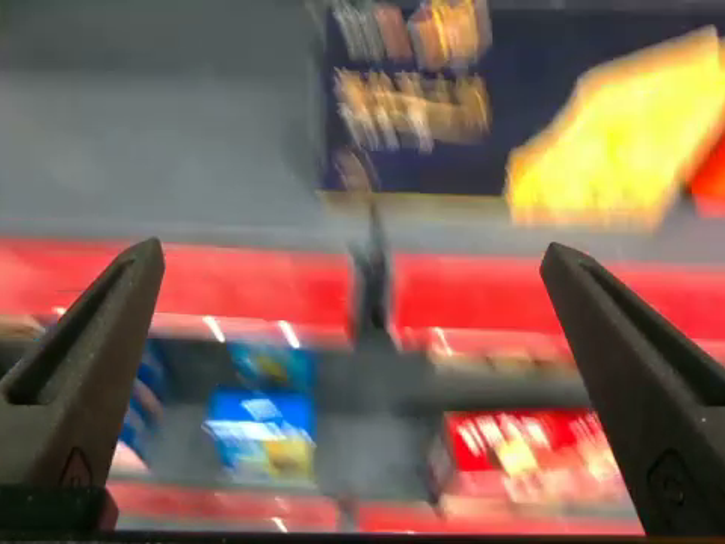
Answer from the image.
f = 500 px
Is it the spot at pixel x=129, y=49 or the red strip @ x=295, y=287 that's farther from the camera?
The spot at pixel x=129, y=49 is more distant.
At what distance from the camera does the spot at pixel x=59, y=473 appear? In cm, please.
It's 6.8 cm away.
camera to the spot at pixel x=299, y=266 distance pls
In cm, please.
22.4 cm from the camera.
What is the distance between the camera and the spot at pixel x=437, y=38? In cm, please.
Somewhere near 17.8 cm.
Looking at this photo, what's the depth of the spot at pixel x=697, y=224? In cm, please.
24.0 cm or so.
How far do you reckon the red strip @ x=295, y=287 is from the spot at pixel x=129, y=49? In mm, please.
It's about 235 mm.
